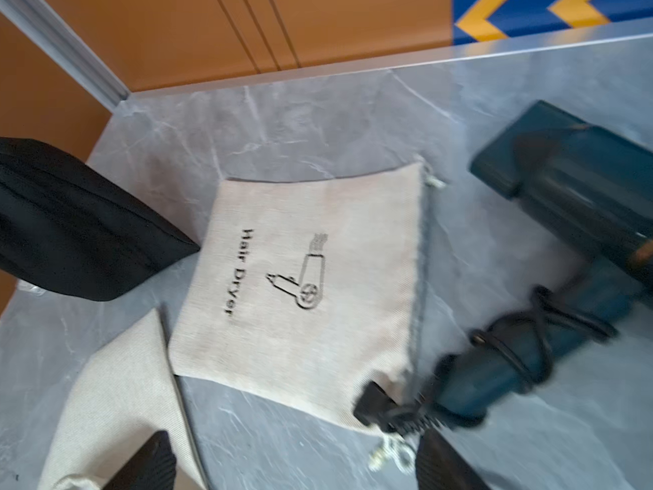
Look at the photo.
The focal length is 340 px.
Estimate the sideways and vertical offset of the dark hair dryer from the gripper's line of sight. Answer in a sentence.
Centering the claw on the dark hair dryer means moving it 18.8 centimetres right and 2.5 centimetres up.
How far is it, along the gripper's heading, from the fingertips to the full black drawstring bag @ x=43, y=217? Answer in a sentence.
The remaining forward travel before the fingers are even with the full black drawstring bag is 20.9 centimetres.
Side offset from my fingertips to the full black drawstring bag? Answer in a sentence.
The off-center distance of the full black drawstring bag from the gripper centerline is 21.9 centimetres left.
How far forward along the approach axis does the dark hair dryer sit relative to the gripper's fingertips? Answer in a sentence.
To be level with the dark hair dryer, the gripper must still advance 11.5 centimetres.
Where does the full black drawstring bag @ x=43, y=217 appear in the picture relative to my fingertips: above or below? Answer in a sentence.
The full black drawstring bag @ x=43, y=217 appears above the fingertips in the picture.
